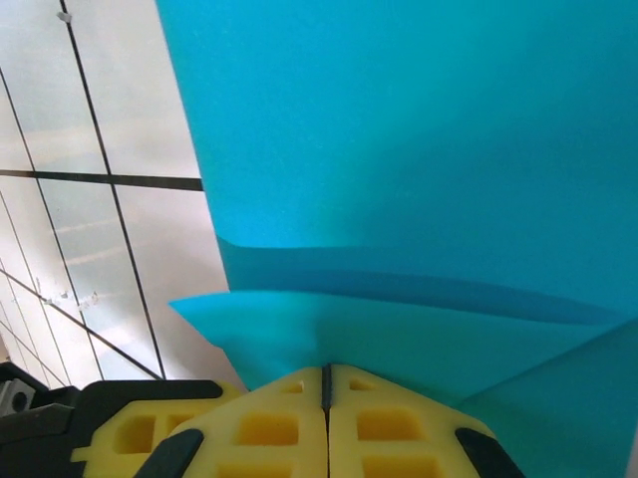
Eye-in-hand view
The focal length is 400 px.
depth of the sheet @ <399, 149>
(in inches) 2.6
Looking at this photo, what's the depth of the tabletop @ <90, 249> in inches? 7.9
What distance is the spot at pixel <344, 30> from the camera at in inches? 2.5
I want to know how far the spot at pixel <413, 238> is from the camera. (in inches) 2.8
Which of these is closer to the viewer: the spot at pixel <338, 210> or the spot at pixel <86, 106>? spot at pixel <338, 210>
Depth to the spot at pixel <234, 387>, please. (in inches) 4.8
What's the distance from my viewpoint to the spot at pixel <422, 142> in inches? 2.5
